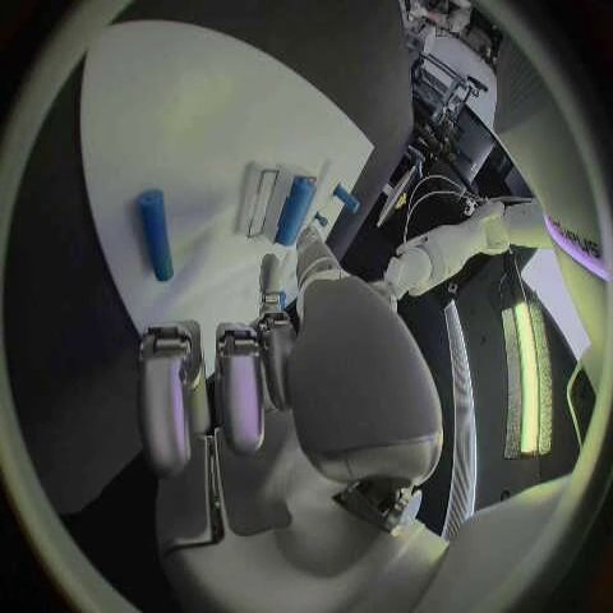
| extra depth of the surface at (415, 279) over the surface at (267, 215) | 0.20 m. |
| farther of the blue cylinder at (155, 234) and the surface at (413, 271) | The surface at (413, 271). |
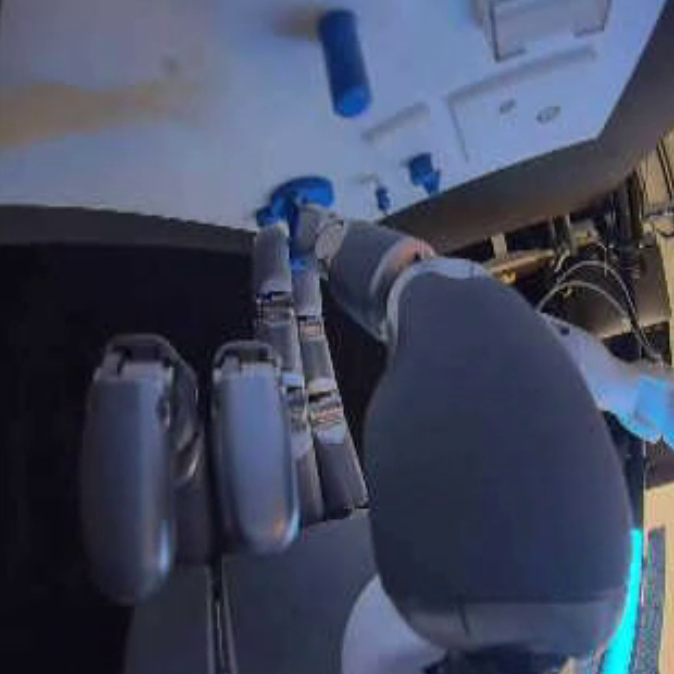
| extra depth of the surface at (592, 355) over the surface at (259, 146) | 0.15 m. |
| farther of the surface at (601, 131) and the short cylinder at (344, 61) | The surface at (601, 131). |
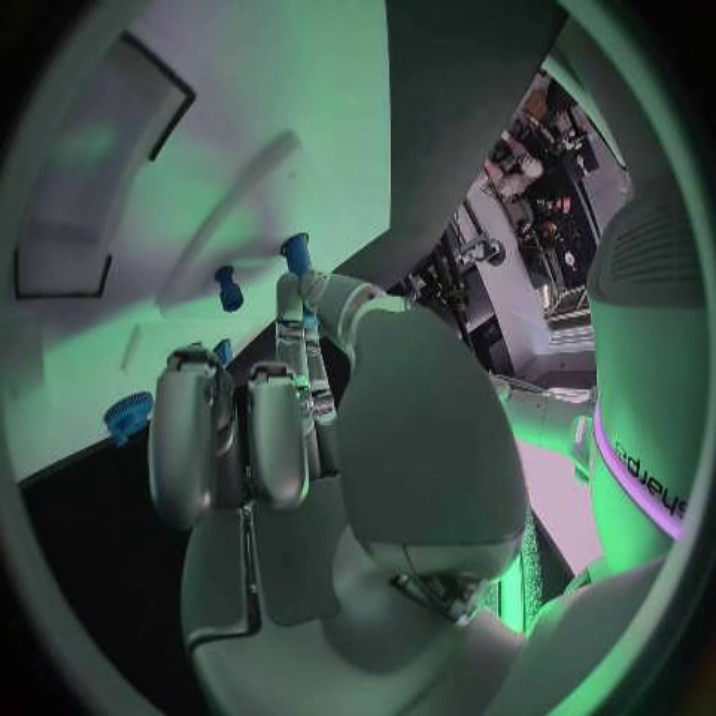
| extra depth of the surface at (403, 175) over the surface at (412, 145) | 0.03 m. |
| farther of the blue peg at (297, 254) and the surface at (293, 154) | The blue peg at (297, 254). |
